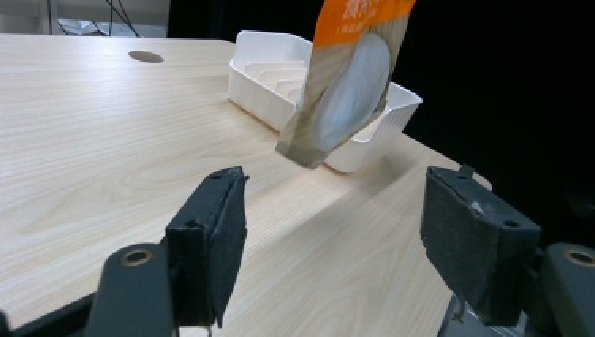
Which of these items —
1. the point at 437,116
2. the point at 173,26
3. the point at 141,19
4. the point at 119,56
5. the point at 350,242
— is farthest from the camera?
the point at 141,19

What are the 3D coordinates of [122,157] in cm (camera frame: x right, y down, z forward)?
(-15.7, -1.0, 31.3)

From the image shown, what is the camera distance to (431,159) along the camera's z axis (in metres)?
0.530

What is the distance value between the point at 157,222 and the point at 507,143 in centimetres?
93.1

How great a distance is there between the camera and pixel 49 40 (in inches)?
18.84

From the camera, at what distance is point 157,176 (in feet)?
1.006

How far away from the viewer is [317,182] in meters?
0.375

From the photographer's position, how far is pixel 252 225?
29.0 centimetres

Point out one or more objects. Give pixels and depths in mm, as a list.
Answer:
- pouch [352, 73]: 231 mm
- tray [367, 140]: 377 mm

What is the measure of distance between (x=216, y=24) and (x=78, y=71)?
1104 mm

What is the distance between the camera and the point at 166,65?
52.8 centimetres

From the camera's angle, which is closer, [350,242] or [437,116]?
[350,242]

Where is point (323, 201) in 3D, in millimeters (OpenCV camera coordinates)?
(27, 34, 350)

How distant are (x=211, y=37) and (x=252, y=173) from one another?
1268 millimetres

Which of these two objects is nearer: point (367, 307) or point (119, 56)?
point (367, 307)

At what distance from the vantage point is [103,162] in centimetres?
30.0

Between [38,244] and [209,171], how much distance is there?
5.75 inches

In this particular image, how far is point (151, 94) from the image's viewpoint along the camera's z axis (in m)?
0.432
